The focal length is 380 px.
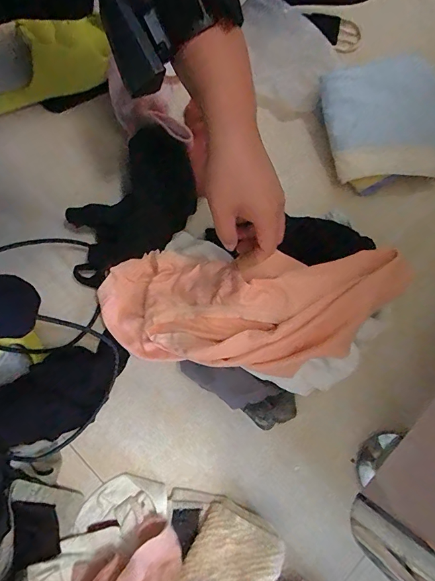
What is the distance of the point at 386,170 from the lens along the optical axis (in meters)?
0.489

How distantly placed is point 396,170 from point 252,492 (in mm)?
426

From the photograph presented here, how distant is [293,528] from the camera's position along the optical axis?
0.410 meters

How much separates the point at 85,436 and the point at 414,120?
0.551 metres

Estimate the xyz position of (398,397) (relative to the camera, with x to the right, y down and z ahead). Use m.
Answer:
(0.217, 0.129, 0.457)

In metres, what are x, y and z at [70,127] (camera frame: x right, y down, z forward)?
(-0.197, -0.217, 0.511)

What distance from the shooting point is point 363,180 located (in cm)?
49.7

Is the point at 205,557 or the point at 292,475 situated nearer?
the point at 205,557

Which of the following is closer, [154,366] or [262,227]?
[262,227]

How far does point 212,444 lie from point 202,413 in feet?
0.117

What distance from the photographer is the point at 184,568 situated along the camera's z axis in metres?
0.366

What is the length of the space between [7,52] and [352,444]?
2.099 ft

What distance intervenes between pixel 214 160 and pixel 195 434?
0.300 metres

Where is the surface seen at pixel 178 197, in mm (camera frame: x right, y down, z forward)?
(-50, -118, 484)

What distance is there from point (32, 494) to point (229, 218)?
34.7 cm

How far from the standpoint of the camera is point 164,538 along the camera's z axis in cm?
35.9

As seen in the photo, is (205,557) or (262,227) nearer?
(262,227)

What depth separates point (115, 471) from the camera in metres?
0.422

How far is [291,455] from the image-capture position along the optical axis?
1.421 ft

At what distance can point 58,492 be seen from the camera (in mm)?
405

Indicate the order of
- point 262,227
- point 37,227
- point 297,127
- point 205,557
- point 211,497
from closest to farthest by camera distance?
point 262,227 → point 205,557 → point 211,497 → point 37,227 → point 297,127

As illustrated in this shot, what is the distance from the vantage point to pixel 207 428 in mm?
438

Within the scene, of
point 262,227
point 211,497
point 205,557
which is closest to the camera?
point 262,227
